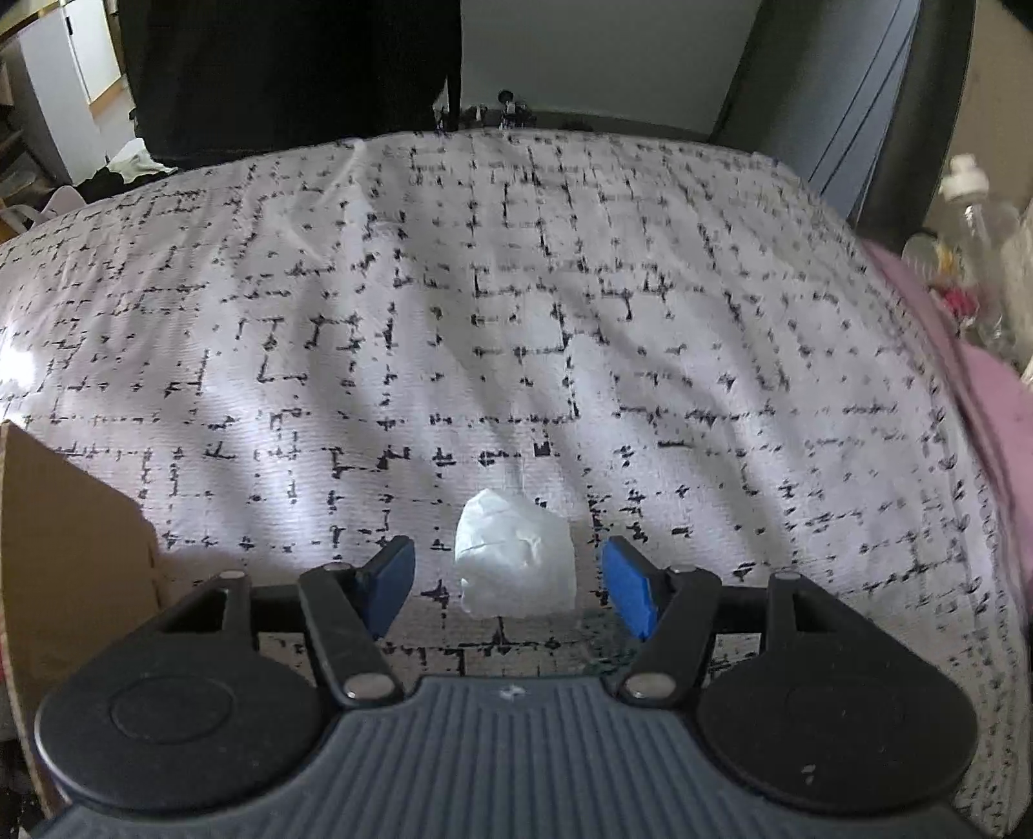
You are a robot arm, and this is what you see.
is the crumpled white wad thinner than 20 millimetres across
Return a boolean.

false

